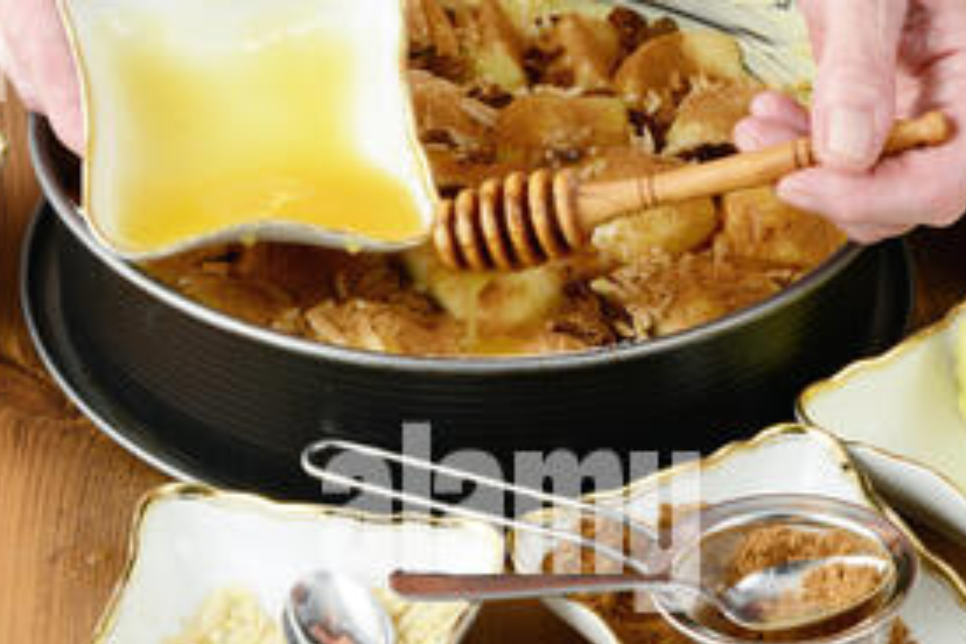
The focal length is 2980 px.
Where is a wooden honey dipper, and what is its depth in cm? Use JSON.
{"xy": [586, 204], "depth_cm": 85.9}
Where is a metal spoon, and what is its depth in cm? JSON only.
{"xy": [729, 600], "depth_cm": 83.7}
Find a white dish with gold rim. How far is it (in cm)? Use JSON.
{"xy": [785, 470], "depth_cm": 88.4}
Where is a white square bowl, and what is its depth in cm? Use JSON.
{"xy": [950, 463], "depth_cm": 90.1}
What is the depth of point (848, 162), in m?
0.843
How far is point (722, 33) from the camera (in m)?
1.005
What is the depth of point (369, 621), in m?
0.842
